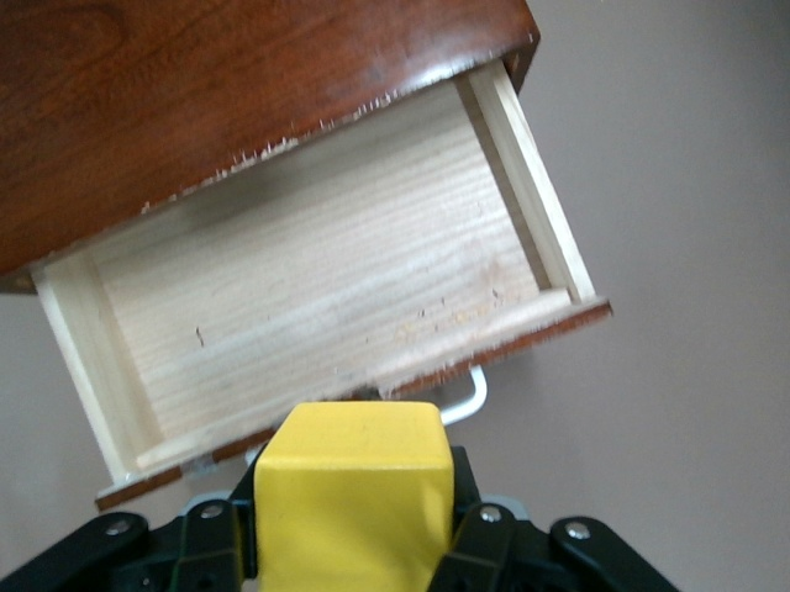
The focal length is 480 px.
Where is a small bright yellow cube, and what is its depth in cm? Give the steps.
Location: (354, 475)
Endpoints: (254, 497), (452, 497)
Size in pixels = 452 − 254 = 198 px
Physical size ≈ 4.7 cm
Depth = focal length × physical size ÷ size in pixels = 480 × 4.7 ÷ 198 = 11.4 cm
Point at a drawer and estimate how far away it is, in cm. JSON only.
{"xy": [396, 253], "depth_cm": 33.8}
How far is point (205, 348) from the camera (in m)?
0.345
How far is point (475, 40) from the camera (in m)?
0.250
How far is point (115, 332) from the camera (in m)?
0.342
